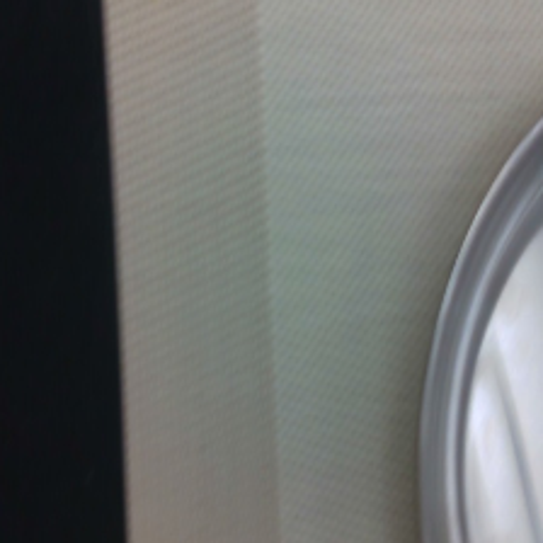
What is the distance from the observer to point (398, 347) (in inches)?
6.77

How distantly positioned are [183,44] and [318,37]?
1.52 inches

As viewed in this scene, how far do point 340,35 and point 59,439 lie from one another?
0.109m

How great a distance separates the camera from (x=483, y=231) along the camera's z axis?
0.170 metres

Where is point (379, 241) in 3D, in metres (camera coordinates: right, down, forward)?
(0.029, -0.006, 0.172)

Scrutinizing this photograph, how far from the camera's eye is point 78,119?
165mm

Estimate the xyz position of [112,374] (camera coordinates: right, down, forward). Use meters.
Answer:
(-0.046, 0.019, 0.165)

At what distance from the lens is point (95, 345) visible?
0.164 metres

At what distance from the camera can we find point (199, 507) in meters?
0.166

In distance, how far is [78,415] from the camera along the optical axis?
163 millimetres

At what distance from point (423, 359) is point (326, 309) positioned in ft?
0.099

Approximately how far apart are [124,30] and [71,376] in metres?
0.065

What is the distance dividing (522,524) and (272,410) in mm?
74

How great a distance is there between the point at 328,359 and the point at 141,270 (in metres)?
0.055

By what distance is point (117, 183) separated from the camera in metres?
0.166

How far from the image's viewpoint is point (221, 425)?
167mm

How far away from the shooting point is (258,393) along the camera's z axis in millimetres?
168

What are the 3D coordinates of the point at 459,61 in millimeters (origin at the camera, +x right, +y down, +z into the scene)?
(52, -41, 175)
